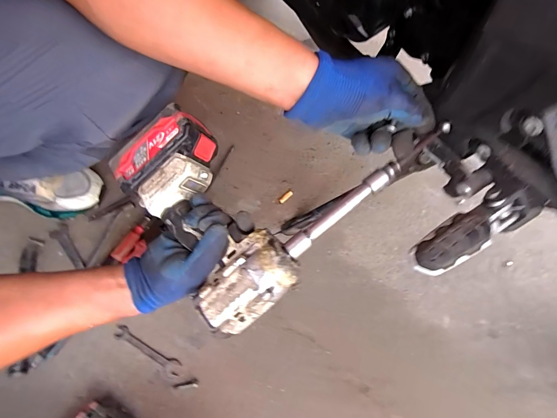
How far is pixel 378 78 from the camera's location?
0.276 metres

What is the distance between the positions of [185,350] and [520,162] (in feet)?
1.563

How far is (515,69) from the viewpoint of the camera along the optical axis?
0.219 meters

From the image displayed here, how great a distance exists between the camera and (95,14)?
27.1 cm

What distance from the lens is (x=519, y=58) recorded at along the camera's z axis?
0.696 feet

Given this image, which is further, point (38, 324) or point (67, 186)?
point (67, 186)

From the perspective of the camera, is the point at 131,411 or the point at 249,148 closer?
the point at 131,411

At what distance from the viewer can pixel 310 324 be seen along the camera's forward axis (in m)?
0.509

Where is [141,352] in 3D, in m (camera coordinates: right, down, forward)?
(-0.200, 0.210, 0.471)

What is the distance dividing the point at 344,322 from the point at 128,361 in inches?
12.86

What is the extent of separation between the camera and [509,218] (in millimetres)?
307

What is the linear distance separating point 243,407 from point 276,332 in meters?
0.111

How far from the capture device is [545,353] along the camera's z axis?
1.650 feet

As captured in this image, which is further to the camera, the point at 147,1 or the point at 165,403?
the point at 165,403

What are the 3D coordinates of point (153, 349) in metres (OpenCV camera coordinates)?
(-0.185, 0.208, 0.476)

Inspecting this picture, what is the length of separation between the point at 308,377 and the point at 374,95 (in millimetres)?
406

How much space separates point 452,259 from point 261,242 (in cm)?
18.5

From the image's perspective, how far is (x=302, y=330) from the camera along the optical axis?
0.505 meters

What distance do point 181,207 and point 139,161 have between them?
7.0 cm

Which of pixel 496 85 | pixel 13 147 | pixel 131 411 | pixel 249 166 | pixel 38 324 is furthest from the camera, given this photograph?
pixel 249 166

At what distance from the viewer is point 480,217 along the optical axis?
11.98 inches

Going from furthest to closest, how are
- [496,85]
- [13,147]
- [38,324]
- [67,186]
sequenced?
[67,186] > [13,147] > [38,324] > [496,85]

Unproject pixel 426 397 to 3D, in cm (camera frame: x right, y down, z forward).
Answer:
(21.7, 27.6, 47.0)
